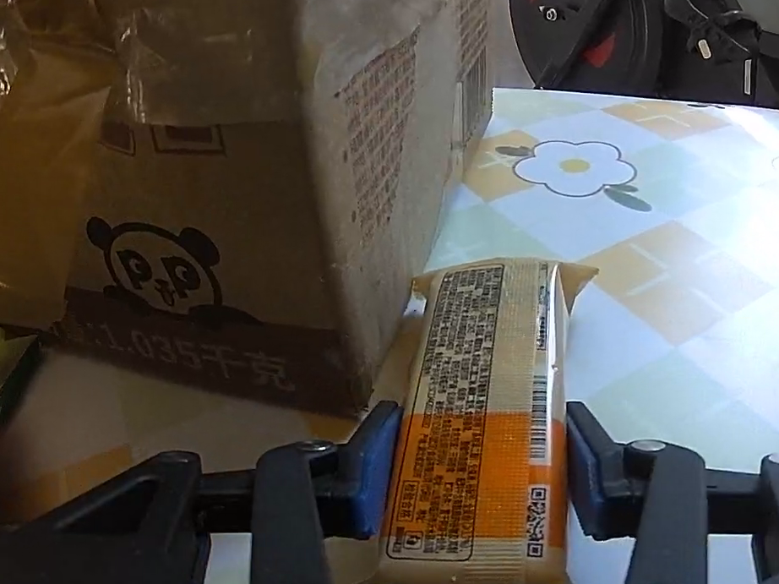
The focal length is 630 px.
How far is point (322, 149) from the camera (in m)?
0.129
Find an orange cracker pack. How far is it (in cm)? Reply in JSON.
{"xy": [474, 515], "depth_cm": 10.1}
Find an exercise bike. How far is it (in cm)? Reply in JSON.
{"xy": [619, 3], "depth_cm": 101.6}
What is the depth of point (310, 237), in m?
0.138
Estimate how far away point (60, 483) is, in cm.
15.2
